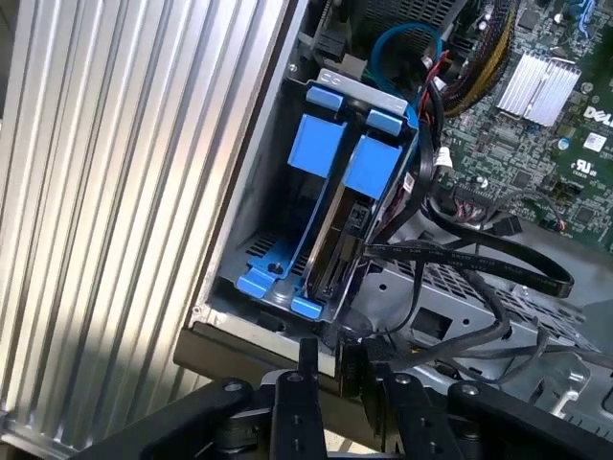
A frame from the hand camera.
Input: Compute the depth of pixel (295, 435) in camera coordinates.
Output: It's roughly 8.1 cm from the lens.
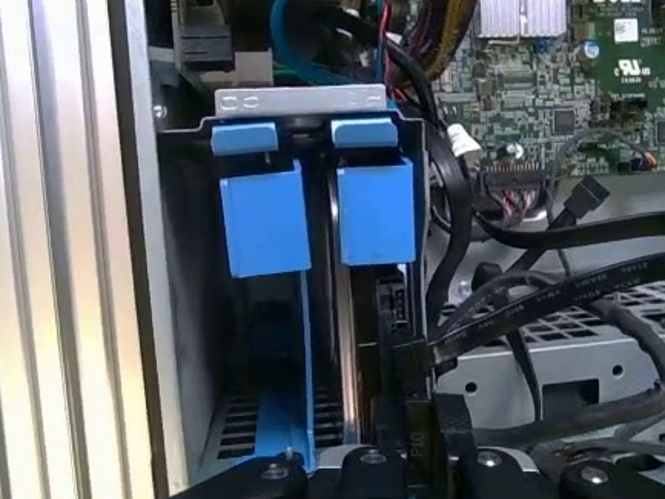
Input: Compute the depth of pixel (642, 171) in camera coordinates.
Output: It's roughly 30.4 cm from the lens.
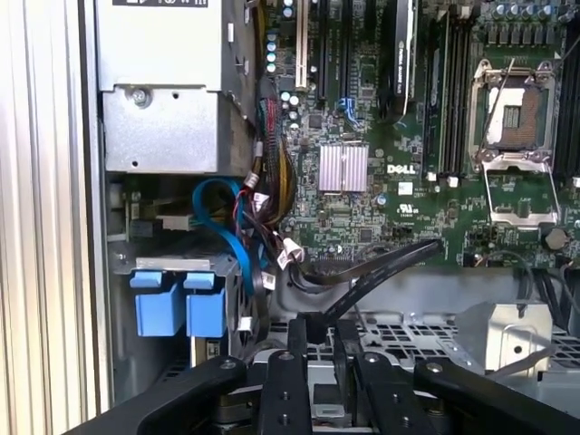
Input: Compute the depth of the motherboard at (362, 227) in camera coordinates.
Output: It's roughly 34.1 cm from the lens.
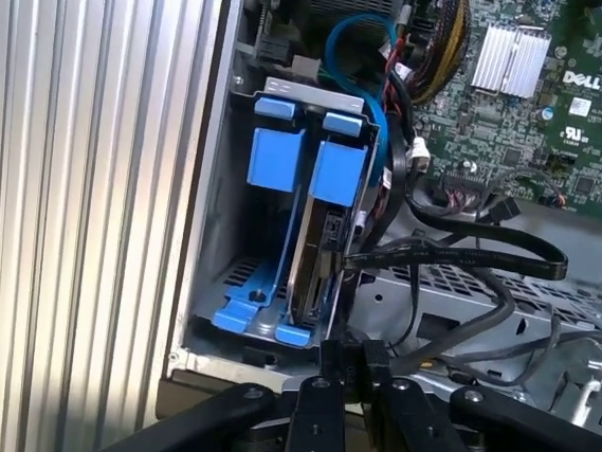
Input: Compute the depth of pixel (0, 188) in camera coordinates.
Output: It's roughly 38.0 cm from the lens.
